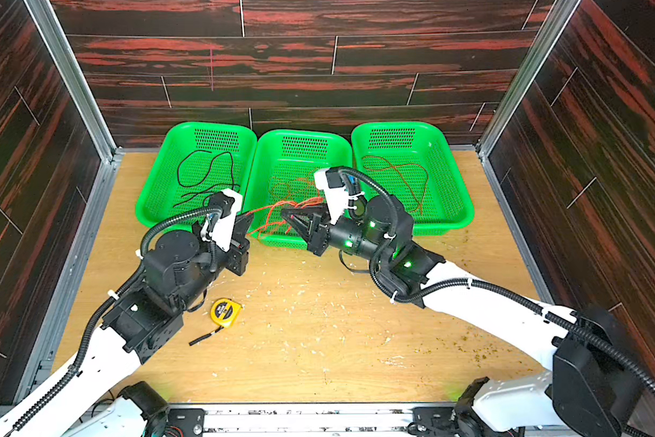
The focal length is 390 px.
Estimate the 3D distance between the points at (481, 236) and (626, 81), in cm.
45.4
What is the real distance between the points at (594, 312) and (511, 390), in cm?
20.1
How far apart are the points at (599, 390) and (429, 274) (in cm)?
21.8
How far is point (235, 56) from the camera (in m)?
0.982
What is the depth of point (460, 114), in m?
1.162
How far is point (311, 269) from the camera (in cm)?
97.0
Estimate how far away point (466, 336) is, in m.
0.868
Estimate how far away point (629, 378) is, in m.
0.442
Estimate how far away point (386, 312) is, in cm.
91.0
